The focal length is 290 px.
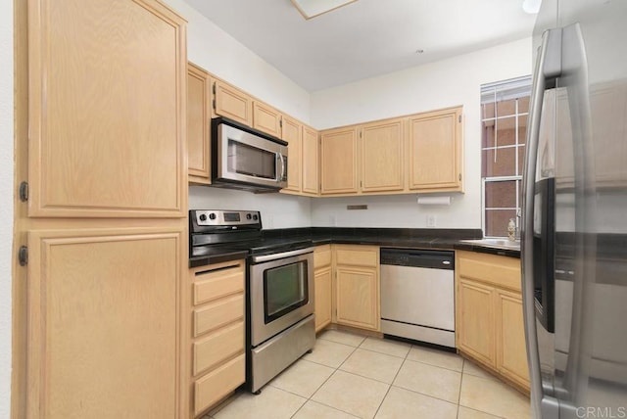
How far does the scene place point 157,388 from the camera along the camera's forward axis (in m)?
1.34

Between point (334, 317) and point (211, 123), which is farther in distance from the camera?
point (334, 317)

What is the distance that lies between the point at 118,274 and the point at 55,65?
2.63 ft

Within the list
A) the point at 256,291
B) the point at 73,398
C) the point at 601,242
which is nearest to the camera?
the point at 601,242

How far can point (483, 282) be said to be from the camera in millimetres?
2164

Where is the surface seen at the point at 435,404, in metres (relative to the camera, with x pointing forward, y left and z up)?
(1.81, -0.77, -1.23)

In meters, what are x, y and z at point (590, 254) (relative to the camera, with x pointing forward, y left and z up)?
(0.43, -0.42, -0.07)

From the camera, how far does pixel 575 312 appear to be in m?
0.48

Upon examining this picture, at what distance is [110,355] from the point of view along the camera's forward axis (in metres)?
1.16

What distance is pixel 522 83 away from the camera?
273 centimetres

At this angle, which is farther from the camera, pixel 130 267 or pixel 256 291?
pixel 256 291

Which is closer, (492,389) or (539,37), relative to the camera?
(539,37)

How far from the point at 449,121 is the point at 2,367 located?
3.17 m

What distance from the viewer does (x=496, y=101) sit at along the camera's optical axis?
2.86 meters

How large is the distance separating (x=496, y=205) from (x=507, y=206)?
0.10 m

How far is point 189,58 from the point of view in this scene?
2215mm

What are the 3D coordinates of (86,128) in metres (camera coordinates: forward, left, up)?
(1.10, 0.86, 0.31)

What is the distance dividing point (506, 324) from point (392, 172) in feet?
5.33

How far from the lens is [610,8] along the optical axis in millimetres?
390

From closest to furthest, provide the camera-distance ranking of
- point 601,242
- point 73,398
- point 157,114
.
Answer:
point 601,242 < point 73,398 < point 157,114

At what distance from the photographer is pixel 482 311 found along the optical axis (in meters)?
2.17

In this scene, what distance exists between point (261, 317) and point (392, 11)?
2.50m

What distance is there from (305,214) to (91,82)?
273 centimetres
